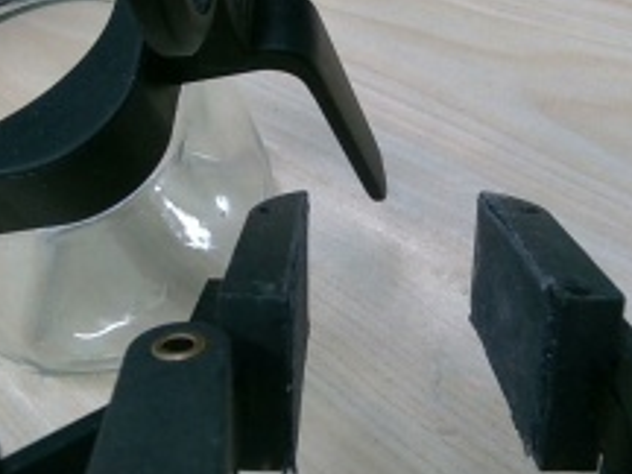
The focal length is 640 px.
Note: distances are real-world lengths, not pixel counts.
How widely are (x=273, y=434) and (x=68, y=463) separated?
0.89 inches

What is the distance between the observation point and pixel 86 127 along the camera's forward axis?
0.317 ft

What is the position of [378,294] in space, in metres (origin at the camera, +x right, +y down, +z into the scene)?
(0.016, 0.014, 0.163)

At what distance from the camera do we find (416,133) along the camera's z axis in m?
0.19

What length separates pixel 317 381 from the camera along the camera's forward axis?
15.5 cm

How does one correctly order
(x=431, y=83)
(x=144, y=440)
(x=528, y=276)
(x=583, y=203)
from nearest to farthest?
(x=144, y=440) < (x=528, y=276) < (x=583, y=203) < (x=431, y=83)

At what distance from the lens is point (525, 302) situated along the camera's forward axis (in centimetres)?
8.1

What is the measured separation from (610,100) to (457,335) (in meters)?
0.09

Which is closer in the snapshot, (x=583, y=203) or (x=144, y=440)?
(x=144, y=440)

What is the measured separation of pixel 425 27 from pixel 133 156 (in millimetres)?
141

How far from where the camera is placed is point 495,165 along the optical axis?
0.18 m

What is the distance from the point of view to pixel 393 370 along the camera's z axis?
0.15 m

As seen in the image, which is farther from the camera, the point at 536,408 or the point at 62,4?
the point at 62,4

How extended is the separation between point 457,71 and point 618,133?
0.05 metres

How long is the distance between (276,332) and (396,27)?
16.8 centimetres

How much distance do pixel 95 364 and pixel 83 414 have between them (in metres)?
0.01

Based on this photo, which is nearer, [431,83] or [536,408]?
[536,408]

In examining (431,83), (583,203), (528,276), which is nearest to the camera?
(528,276)

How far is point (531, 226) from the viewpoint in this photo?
0.290 feet

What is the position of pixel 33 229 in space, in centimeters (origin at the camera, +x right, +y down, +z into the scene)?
(-4.7, -0.1, 10.7)

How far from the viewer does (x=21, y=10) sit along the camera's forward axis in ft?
0.47

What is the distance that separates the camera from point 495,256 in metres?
0.09

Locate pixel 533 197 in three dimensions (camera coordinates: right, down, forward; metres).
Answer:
(0.058, -0.011, 0.168)
